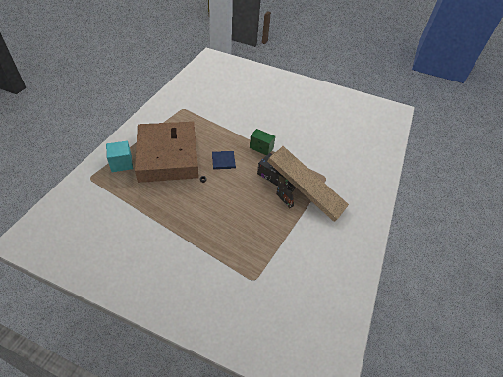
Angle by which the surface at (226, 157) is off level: 0 degrees
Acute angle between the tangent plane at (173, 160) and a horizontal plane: 0 degrees
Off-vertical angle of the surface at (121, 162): 0 degrees
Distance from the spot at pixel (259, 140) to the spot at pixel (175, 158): 9.4 inches
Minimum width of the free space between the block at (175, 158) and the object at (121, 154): 0.5 inches
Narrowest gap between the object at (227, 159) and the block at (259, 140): 2.0 inches
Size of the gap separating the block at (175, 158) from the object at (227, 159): 1.6 inches
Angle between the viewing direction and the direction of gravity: 41 degrees
